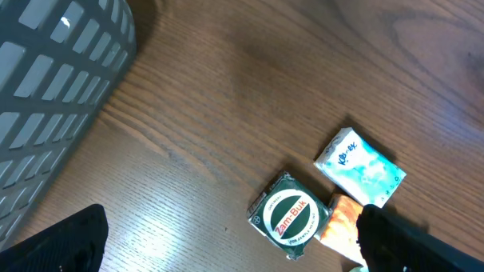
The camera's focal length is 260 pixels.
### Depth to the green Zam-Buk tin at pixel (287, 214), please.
0.260 m

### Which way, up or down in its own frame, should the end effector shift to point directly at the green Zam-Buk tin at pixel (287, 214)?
down

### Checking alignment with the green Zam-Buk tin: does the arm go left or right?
right

